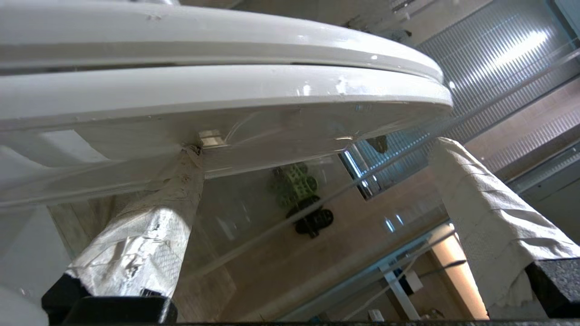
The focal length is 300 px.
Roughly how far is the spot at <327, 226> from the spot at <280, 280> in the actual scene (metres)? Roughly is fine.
About 0.4 m.
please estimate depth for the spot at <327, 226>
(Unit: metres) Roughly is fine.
1.6 m from the camera.
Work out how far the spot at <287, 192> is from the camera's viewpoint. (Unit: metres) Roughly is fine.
About 1.7 m from the camera.
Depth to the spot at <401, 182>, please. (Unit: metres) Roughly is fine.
The depth is 1.6 m.
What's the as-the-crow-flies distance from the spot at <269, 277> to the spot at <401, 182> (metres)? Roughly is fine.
I get 0.9 m.
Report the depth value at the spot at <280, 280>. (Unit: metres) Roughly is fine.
Approximately 1.7 m.
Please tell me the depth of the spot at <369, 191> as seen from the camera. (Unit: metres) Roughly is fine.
Approximately 1.6 m.
